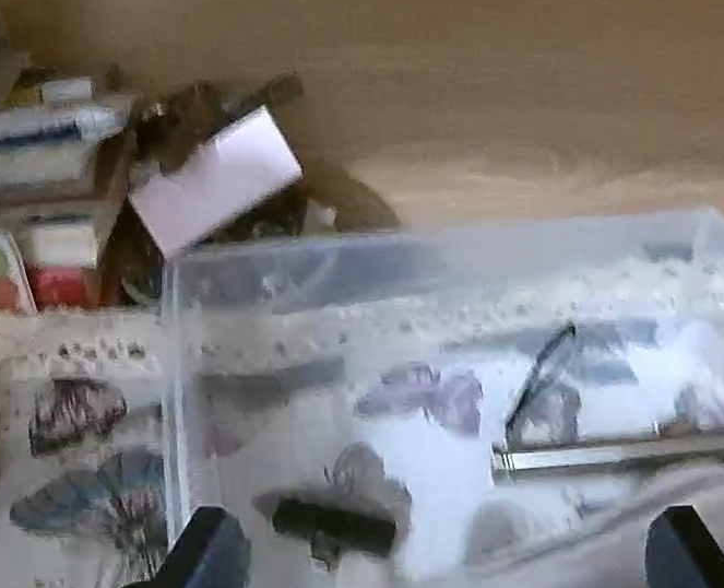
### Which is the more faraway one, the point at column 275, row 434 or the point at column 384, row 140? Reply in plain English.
The point at column 384, row 140 is the more distant one.

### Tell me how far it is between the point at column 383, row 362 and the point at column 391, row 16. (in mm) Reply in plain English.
Around 178 mm.

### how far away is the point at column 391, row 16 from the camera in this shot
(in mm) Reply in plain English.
Looks like 330 mm.

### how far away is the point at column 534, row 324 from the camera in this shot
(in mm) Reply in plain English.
Estimated at 339 mm.

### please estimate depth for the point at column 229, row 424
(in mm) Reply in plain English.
The depth is 278 mm.

